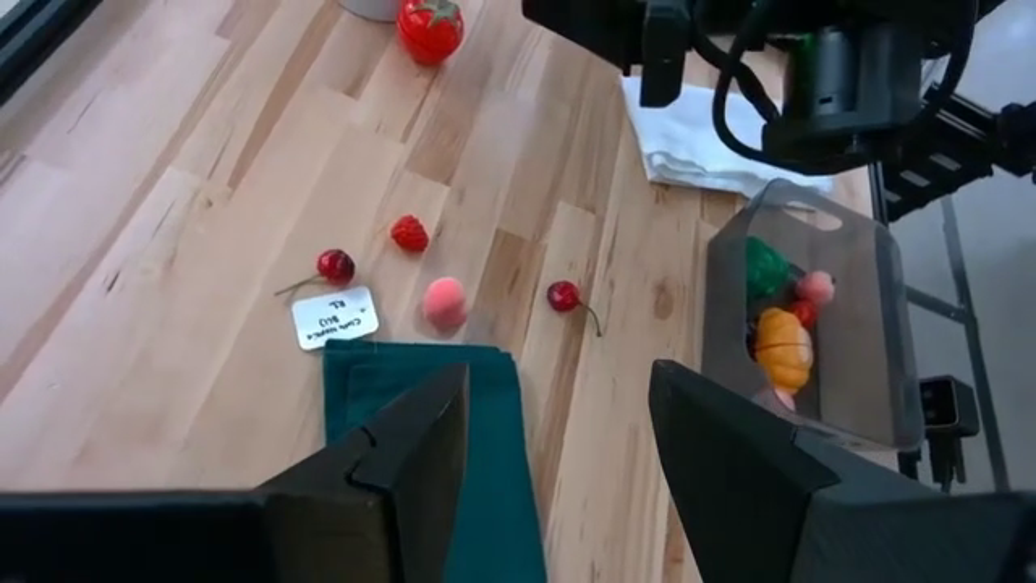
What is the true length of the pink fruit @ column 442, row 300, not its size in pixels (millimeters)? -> 42 mm.
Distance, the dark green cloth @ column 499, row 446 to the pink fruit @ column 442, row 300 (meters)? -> 0.102 m.
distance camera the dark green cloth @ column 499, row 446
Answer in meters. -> 0.341 m.
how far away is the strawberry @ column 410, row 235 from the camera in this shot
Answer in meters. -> 0.368 m.
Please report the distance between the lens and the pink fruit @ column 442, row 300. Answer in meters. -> 0.348 m.
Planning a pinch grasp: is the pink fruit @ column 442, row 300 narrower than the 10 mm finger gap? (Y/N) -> N.
